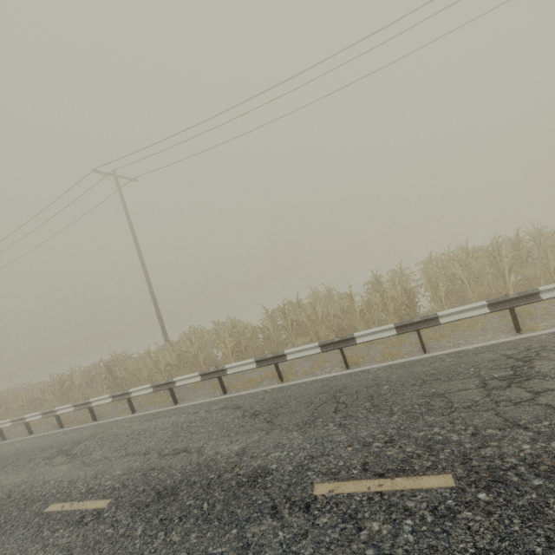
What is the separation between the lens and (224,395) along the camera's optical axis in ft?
28.0

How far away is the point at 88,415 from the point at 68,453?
4361mm

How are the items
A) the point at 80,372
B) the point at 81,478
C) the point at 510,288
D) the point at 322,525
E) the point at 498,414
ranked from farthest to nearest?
the point at 80,372 → the point at 510,288 → the point at 81,478 → the point at 498,414 → the point at 322,525

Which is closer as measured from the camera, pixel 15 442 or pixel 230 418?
pixel 230 418

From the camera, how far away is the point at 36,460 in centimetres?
844

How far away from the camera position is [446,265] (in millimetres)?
10031

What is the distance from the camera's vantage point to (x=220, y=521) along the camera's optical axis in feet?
12.8

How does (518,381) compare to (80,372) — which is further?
(80,372)

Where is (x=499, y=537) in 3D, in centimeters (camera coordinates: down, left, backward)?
(246, -210, -263)

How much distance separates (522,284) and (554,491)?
7.70 metres

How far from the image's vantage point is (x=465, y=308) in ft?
21.0

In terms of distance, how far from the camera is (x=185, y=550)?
144 inches

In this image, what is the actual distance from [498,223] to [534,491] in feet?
114

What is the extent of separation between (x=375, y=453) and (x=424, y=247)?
32.2 m

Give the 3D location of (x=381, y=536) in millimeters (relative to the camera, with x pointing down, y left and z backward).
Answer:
(2795, -1119, -2996)

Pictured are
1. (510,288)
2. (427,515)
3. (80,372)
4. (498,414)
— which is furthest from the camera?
(80,372)

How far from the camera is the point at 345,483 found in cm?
379

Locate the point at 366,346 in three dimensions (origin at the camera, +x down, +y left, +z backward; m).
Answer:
(2.15, -2.78, -8.66)

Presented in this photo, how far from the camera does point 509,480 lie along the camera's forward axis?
10.1 feet

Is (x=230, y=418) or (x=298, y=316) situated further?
(x=298, y=316)

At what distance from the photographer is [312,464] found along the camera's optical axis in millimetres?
4344
